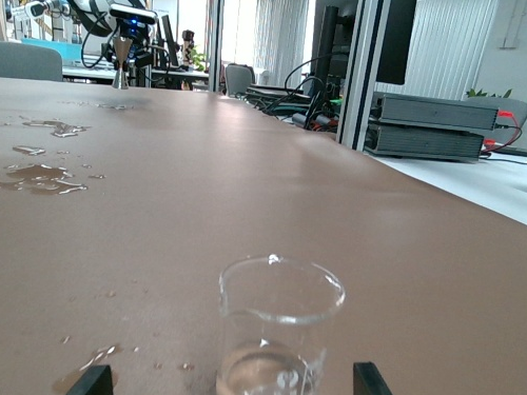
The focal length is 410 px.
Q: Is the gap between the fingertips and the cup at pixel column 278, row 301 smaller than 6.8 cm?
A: No
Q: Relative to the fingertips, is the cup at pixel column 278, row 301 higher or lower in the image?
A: Higher
